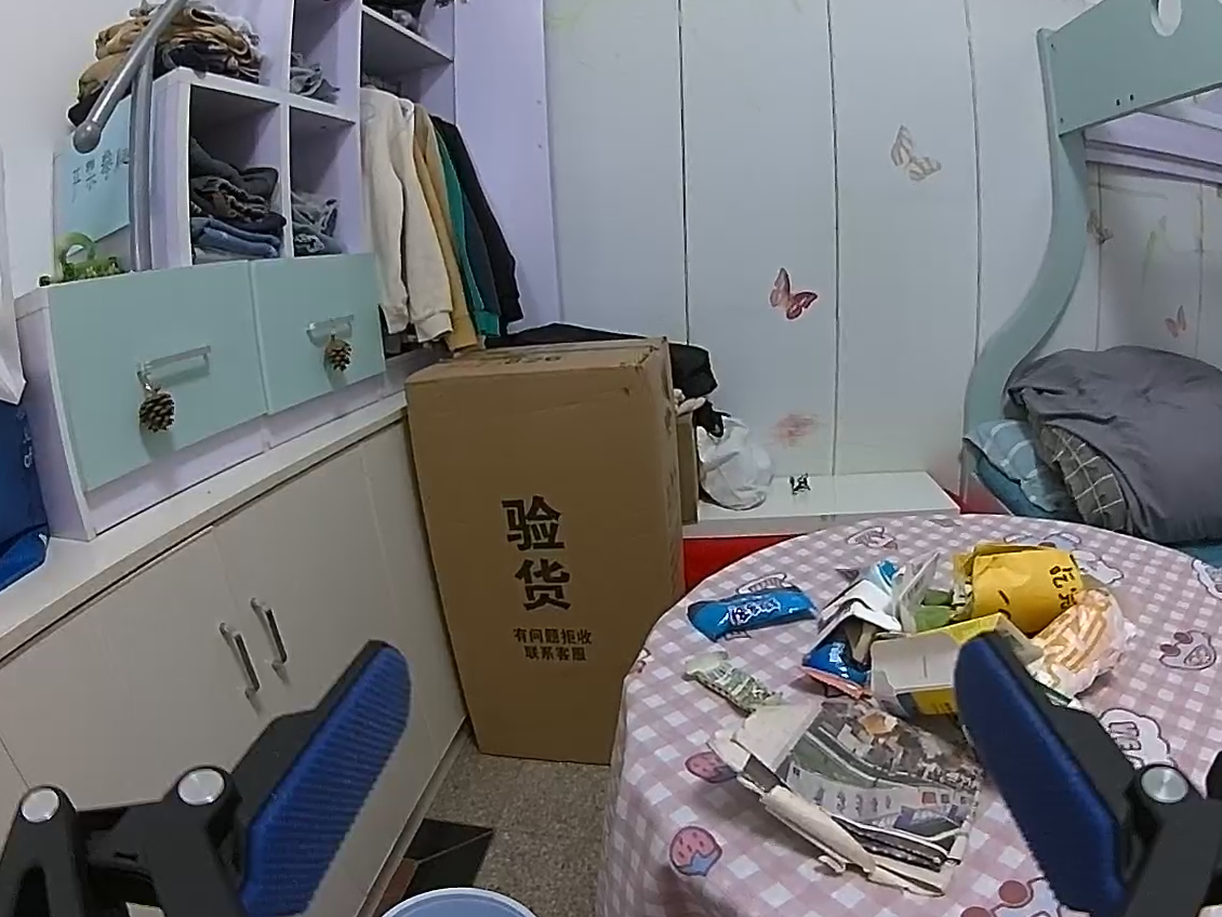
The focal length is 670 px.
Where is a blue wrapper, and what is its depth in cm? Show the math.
Pixel: (784, 603)
Opposite edges: (692, 624), (811, 603)
Size in pixels = √((811 − 692)² + (624 − 603)²) = 121 px
True size ≈ 9.6 cm
Distance = focal length × true size / size in pixels = 670 × 9.6 / 121 = 53.2 cm
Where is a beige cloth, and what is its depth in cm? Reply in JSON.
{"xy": [430, 164], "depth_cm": 124.4}
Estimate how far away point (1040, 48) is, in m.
1.42
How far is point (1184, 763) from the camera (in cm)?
28.5
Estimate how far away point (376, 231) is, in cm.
116.4
